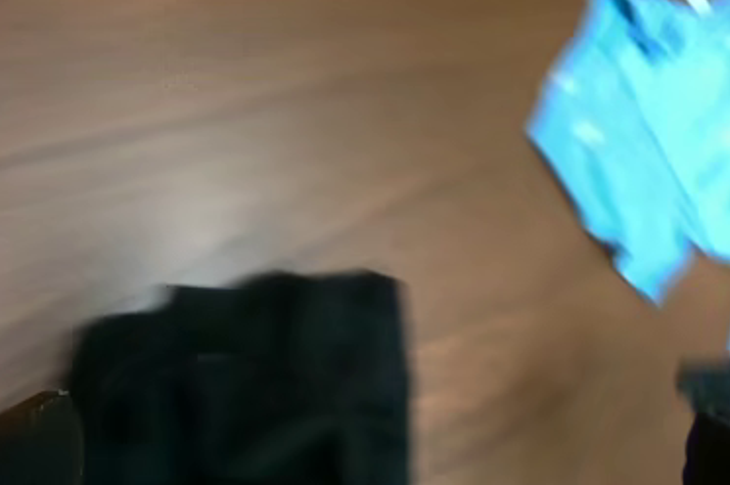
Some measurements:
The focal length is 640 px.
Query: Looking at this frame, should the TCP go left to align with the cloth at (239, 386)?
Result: yes
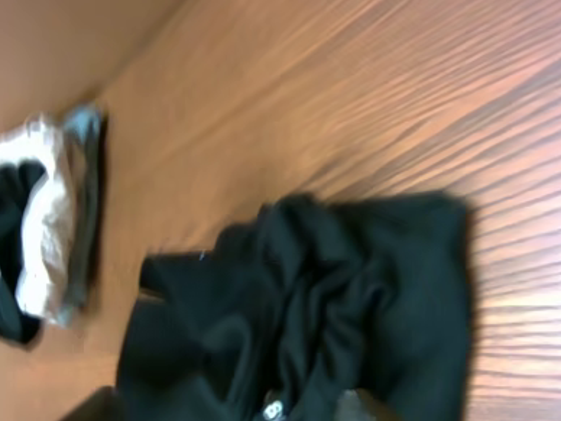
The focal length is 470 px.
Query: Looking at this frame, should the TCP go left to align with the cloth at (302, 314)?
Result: no
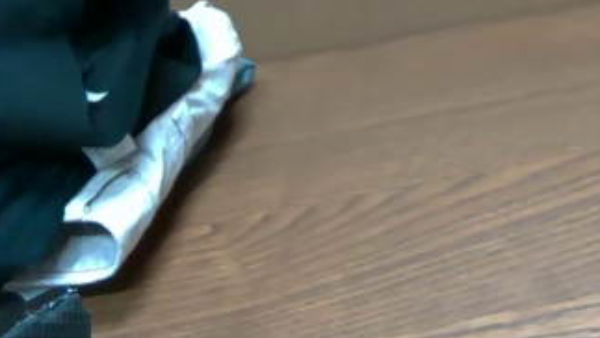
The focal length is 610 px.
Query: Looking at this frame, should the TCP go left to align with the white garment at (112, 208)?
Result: yes
